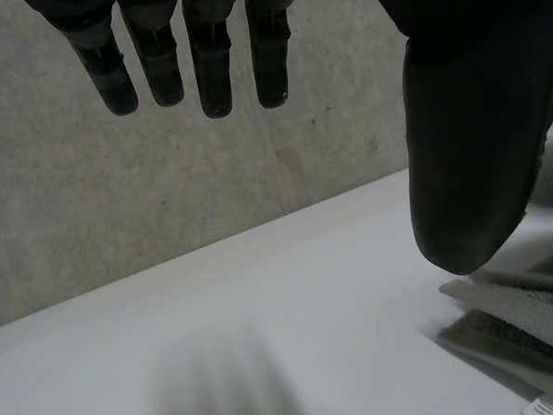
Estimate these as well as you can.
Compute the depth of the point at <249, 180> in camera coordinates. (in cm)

68.0 cm

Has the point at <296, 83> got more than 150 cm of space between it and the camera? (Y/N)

N

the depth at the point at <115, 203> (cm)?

60.5 cm

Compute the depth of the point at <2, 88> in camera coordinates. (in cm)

53.3 cm

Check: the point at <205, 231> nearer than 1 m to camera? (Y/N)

Y

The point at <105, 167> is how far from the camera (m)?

0.593 m

